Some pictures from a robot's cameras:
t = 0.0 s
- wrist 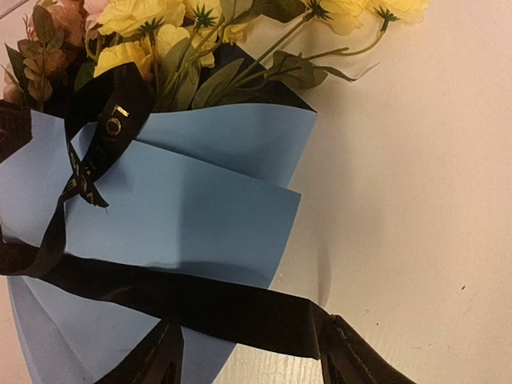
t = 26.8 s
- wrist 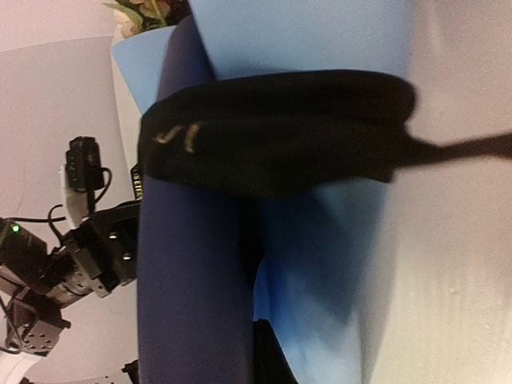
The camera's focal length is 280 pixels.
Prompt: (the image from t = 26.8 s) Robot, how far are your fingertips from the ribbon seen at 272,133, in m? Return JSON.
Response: {"answer_m": 0.071}

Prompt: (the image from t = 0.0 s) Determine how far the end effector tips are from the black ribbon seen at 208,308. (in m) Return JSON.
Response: {"answer_m": 0.028}

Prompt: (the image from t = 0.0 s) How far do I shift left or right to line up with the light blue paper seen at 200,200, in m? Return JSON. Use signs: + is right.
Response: {"right_m": -0.025}

